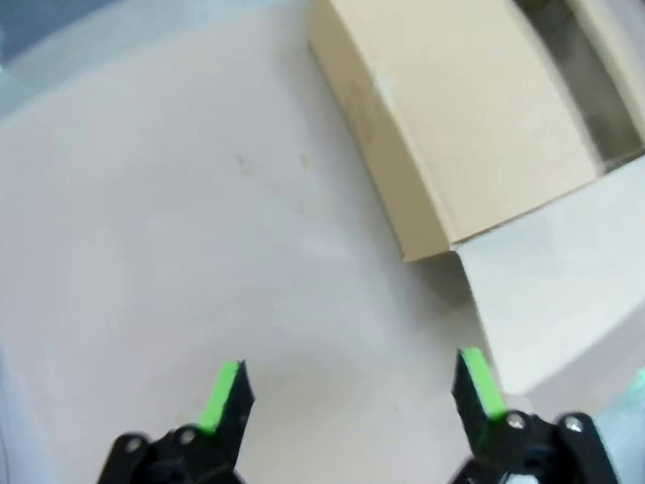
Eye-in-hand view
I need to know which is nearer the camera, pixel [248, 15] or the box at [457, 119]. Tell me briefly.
Closer: the box at [457, 119]
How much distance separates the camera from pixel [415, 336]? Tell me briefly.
Estimated at 345 mm.
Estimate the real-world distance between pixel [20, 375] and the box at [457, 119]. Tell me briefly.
~467 mm
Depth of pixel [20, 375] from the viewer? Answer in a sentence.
The camera is 286 mm from pixel [20, 375].
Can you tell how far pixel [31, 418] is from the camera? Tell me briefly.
About 280 mm.
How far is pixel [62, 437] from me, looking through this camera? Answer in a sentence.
It's about 283 mm away.
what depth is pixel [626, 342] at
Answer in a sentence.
I'd estimate 383 mm.
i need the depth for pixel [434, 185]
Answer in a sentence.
The depth is 249 mm.
